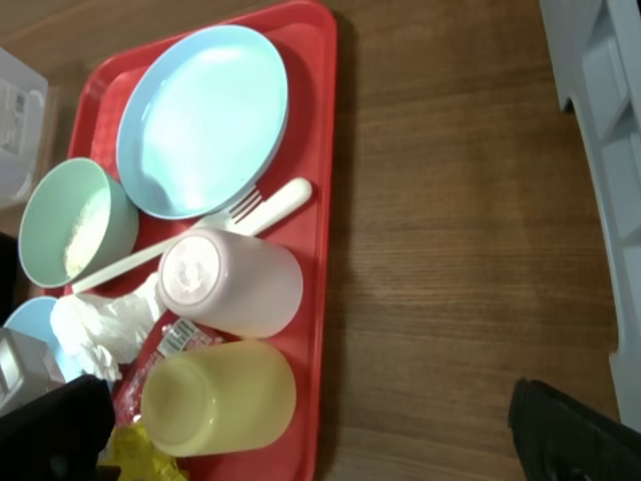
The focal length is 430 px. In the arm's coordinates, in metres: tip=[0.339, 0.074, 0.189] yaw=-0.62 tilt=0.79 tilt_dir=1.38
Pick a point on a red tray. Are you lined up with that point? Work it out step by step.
Red tray: pixel (295, 22)
Where the gripper would land if lowered straight down: (433, 375)
Gap right in the picture: about -0.099 m
Gap up in the picture: about 0.298 m
Picture right, in the arm's axes = (cos(yaw), sin(yaw)) = (cos(-0.62), sin(-0.62)) = (0.814, -0.581)
Picture up, in the arm's axes = (-sin(yaw), cos(yaw)) = (0.581, 0.814)
Move = gap right * picture right + gap up * picture up = -0.099 * (0.814, -0.581) + 0.298 * (0.581, 0.814) = (0.093, 0.300) m
Target = tip + move = (0.339, 0.074) + (0.093, 0.300) = (0.432, 0.374) m
Distance to move = sqrt(0.093^2 + 0.300^2) = 0.314 m
Lined up (within 0.02 m)? 0.314 >= 0.02, so no
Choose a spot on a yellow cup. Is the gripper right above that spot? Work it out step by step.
Yellow cup: pixel (218, 389)
Where the gripper would land if lowered straight down: (433, 375)
Gap right in the picture: about -0.107 m
Gap up in the picture: about -0.008 m
Picture right, in the arm's axes = (cos(yaw), sin(yaw)) = (cos(-0.62), sin(-0.62)) = (0.814, -0.581)
Picture up, in the arm's axes = (-sin(yaw), cos(yaw)) = (0.581, 0.814)
Move = gap right * picture right + gap up * picture up = -0.107 * (0.814, -0.581) + (-0.008) * (0.581, 0.814) = (-0.092, 0.056) m
Target = tip + move = (0.339, 0.074) + (-0.092, 0.056) = (0.247, 0.130) m
Distance to move = sqrt((-0.092)^2 + 0.056^2) = 0.108 m
Lined up (within 0.02 m)? 0.108 >= 0.02, so no
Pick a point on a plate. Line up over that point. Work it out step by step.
Plate: pixel (206, 111)
Where the gripper would land if lowered straight down: (433, 375)
Gap right in the picture: about -0.192 m
Gap up in the picture: about 0.231 m
Picture right, in the arm's axes = (cos(yaw), sin(yaw)) = (cos(-0.62), sin(-0.62)) = (0.814, -0.581)
Picture up, in the arm's axes = (-sin(yaw), cos(yaw)) = (0.581, 0.814)
Move = gap right * picture right + gap up * picture up = -0.192 * (0.814, -0.581) + 0.231 * (0.581, 0.814) = (-0.022, 0.300) m
Target = tip + move = (0.339, 0.074) + (-0.022, 0.300) = (0.317, 0.374) m
Distance to move = sqrt((-0.022)^2 + 0.300^2) = 0.301 m
Lined up to begin with (within 0.02 m)? 0.301 >= 0.02, so no
